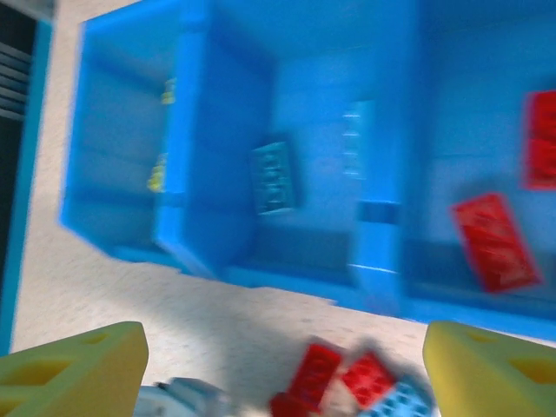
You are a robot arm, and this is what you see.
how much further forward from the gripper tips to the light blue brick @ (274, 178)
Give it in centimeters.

23.0 cm

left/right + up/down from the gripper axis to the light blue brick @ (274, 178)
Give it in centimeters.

0.7 cm to the left / 4.0 cm down

